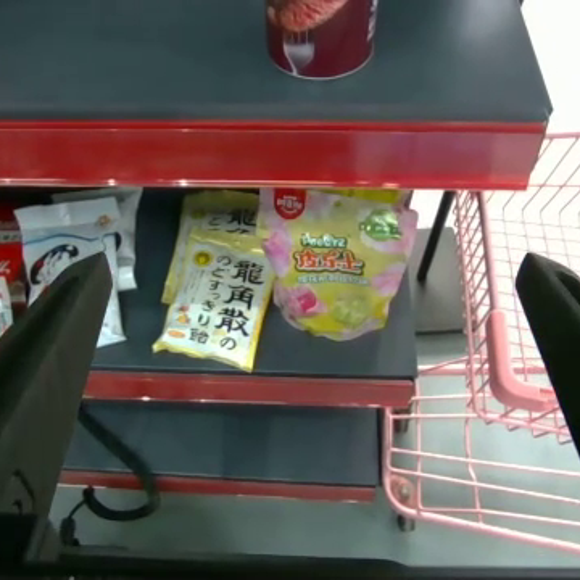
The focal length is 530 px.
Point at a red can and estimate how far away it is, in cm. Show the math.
Pixel: (321, 29)
Edges: (268, 39), (371, 39)
Size in pixels = 371 - 268 = 103 px
Actual size ~ 5.8 cm
Distance from the camera = focal length * actual size / size in pixels = 530 * 5.8 / 103 = 29.8 cm
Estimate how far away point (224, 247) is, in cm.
74.3
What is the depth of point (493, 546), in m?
1.01
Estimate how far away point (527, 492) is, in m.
1.02
